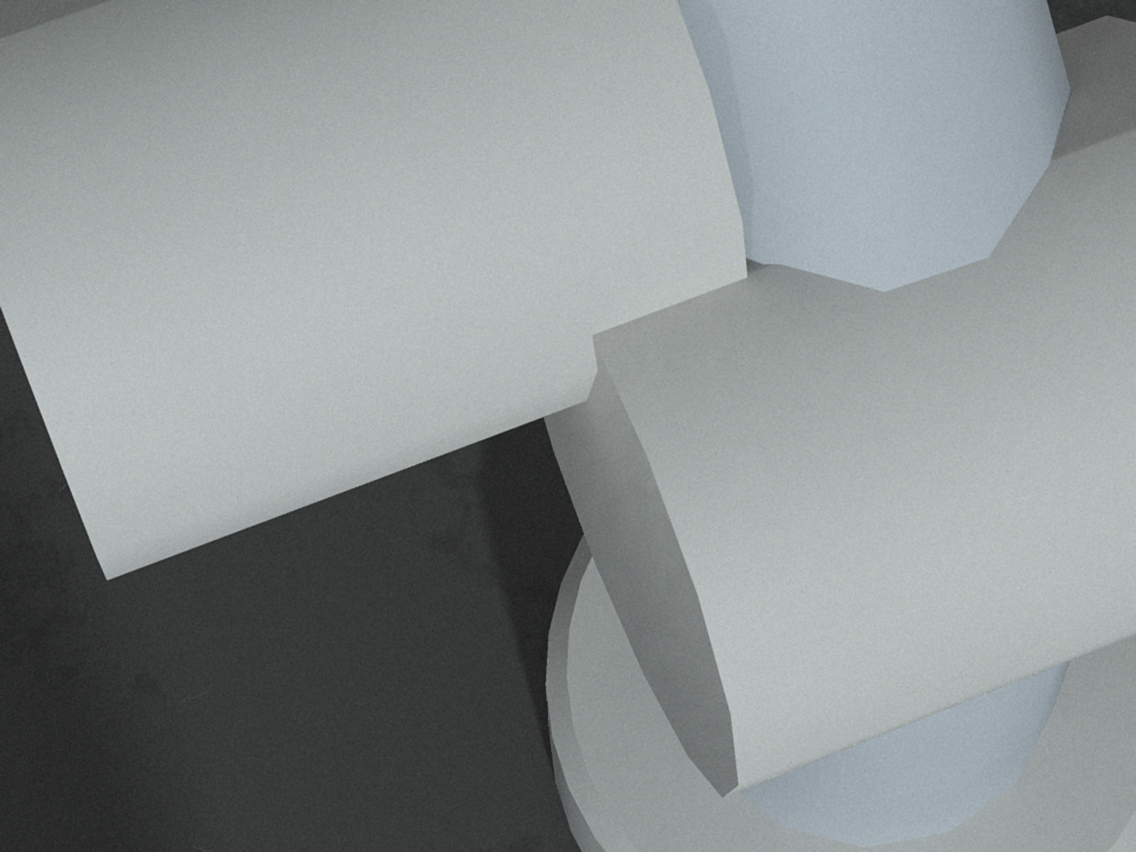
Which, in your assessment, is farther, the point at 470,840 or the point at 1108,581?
the point at 470,840

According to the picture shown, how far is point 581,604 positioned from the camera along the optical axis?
2.016ft

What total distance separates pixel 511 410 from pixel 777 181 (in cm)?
5.1

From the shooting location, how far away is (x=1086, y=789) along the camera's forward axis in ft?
1.961

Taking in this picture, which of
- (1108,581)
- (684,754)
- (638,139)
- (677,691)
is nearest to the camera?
(638,139)

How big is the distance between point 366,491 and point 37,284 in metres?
0.240

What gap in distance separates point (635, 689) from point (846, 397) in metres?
0.165

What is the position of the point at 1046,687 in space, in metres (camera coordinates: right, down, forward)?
(0.081, 0.044, 0.549)

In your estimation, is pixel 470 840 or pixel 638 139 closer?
pixel 638 139

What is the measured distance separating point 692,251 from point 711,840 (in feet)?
0.577

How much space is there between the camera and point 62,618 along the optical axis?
2.142 feet

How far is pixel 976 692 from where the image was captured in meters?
0.486

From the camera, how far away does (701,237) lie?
44.9cm

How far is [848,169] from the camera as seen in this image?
454 mm

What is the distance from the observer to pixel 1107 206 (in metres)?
0.464

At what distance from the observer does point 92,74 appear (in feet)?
1.420

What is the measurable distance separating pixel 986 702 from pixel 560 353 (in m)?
0.114

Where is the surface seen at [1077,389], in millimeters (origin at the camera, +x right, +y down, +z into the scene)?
(72, -5, 458)

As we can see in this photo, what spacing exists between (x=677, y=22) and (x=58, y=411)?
9.9cm

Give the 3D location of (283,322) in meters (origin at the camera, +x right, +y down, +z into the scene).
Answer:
(-0.038, -0.014, 0.437)

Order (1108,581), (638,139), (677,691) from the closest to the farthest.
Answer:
(638,139) < (1108,581) < (677,691)

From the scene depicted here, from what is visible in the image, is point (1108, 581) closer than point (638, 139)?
No

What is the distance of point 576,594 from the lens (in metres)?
0.615
